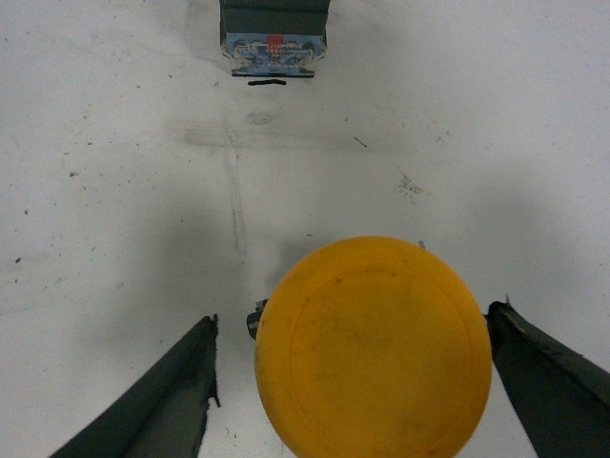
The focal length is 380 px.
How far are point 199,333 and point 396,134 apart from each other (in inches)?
4.33

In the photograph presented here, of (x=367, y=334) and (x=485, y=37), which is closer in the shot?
(x=367, y=334)

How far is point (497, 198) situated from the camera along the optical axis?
15.4 cm

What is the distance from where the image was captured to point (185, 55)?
5.89 inches

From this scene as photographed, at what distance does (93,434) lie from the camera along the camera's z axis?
0.062m

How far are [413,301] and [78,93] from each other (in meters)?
0.143

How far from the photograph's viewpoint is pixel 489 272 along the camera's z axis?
0.486 feet

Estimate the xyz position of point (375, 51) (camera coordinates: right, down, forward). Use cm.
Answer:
(2.9, -7.7, 15.9)

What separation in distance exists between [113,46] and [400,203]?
12.8 cm

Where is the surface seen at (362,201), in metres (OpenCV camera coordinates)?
(0.022, -0.012, 0.147)

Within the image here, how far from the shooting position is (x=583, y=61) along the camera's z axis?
171 mm

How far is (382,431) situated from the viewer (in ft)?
0.233

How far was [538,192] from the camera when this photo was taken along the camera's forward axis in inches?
6.17

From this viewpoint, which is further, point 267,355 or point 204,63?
point 204,63

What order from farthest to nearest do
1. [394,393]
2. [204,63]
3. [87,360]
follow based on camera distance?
[204,63] → [87,360] → [394,393]

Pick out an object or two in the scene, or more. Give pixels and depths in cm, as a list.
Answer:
- yellow button (372,348): 7.3 cm
- blue-labelled block (272,49): 13.2 cm
- white table (115,191): 13.7 cm

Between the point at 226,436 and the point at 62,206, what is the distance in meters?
0.099

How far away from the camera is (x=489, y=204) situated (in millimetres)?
153
